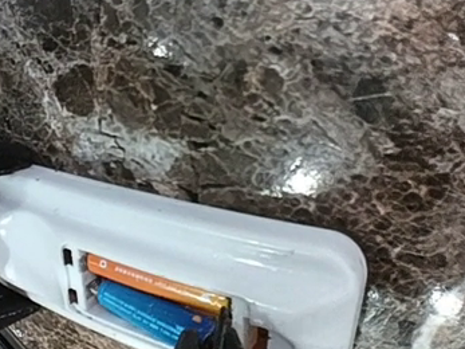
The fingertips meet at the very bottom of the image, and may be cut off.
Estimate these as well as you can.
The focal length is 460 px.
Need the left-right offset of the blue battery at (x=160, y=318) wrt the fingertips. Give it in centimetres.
Left 1.2 cm

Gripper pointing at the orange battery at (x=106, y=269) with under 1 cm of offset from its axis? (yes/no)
No

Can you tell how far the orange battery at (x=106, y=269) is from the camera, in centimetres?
11.6 cm

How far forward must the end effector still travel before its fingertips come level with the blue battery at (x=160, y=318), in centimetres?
1.3 cm

